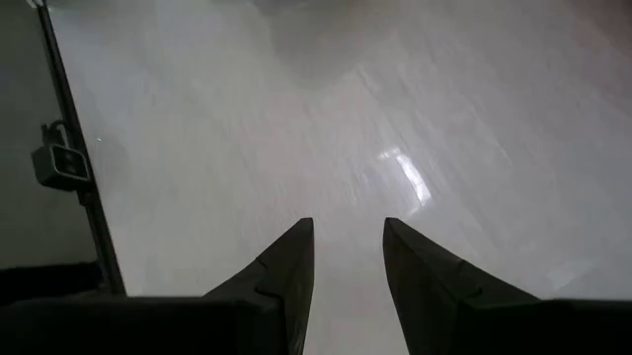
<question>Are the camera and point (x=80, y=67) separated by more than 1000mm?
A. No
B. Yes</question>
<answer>A</answer>
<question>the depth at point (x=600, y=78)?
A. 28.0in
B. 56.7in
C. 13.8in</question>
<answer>C</answer>
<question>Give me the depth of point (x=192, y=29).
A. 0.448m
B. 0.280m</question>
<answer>A</answer>
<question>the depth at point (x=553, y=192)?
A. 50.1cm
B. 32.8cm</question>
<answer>B</answer>
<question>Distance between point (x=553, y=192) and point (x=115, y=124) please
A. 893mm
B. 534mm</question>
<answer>B</answer>
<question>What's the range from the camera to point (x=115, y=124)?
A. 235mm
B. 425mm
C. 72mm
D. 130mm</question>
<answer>B</answer>
